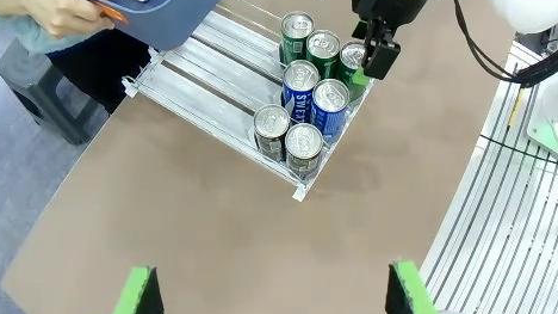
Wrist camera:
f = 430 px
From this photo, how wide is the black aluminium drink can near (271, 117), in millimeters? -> 43 millimeters
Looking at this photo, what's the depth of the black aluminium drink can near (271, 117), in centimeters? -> 60.2 centimeters
